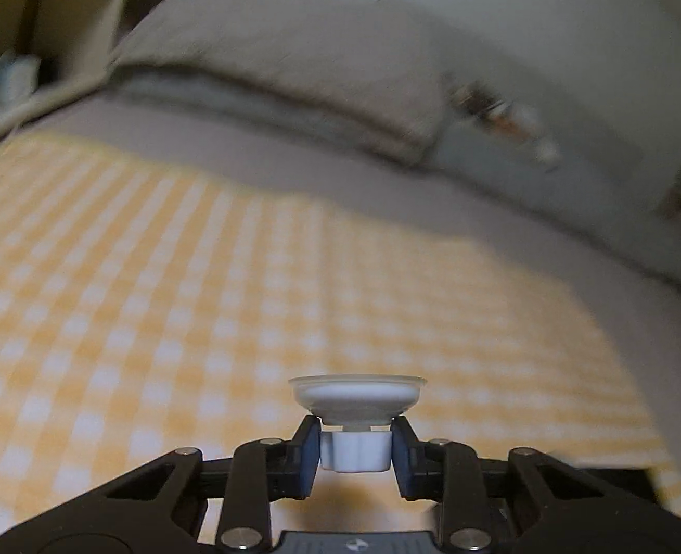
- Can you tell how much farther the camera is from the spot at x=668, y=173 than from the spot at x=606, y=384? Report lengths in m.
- 0.775 metres
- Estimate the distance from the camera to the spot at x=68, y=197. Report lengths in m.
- 0.322 metres
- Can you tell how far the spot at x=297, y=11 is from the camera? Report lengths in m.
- 0.663 metres
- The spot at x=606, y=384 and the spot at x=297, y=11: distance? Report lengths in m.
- 0.843 metres
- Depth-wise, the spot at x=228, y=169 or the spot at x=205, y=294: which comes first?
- the spot at x=205, y=294
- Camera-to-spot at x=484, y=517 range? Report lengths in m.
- 0.060 metres
